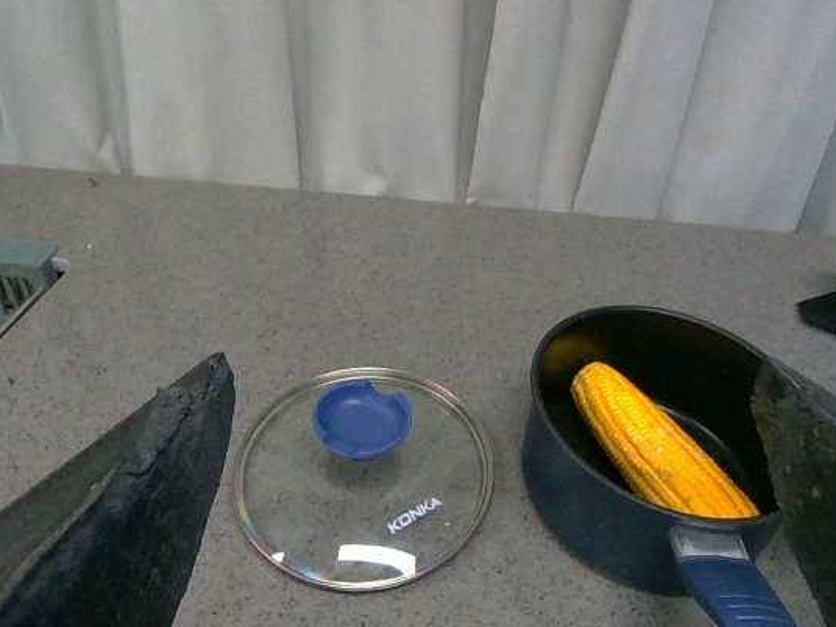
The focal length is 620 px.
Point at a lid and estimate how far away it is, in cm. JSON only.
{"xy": [364, 471], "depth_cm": 40.9}
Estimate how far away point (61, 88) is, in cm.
68.3
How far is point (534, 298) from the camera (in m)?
0.589
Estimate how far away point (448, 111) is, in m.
0.664
